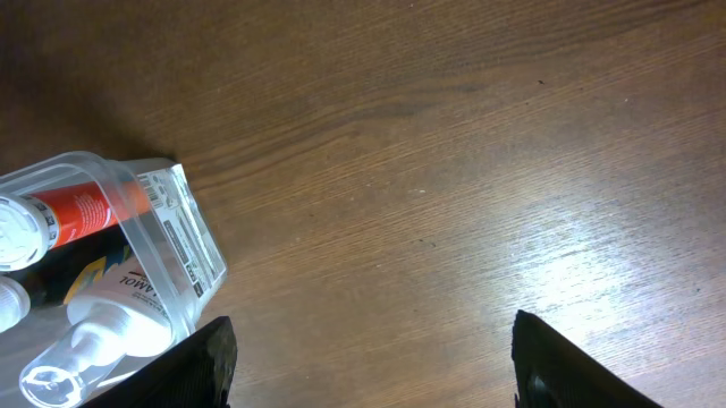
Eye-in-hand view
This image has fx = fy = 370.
From the end effector fingertips to the white cap at x=24, y=227 it is 15.8 cm.
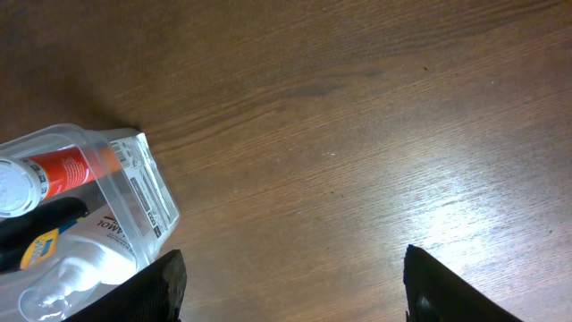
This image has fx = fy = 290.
From the end effector fingertips to the white bottle it is 17.9 cm.
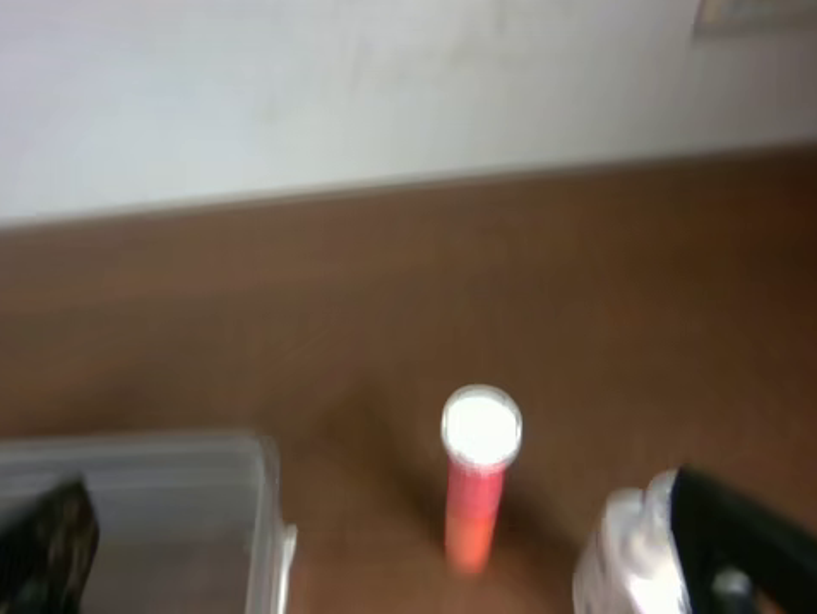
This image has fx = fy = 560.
From the end effector fingertips to the white bottle it is 19.3 cm.
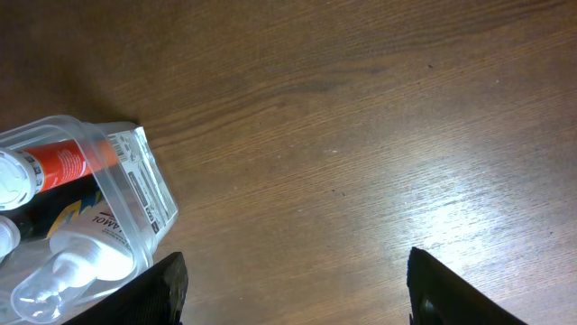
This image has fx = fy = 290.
From the end effector fingertips to the white bottle at x=88, y=245 it is 18.2 cm.
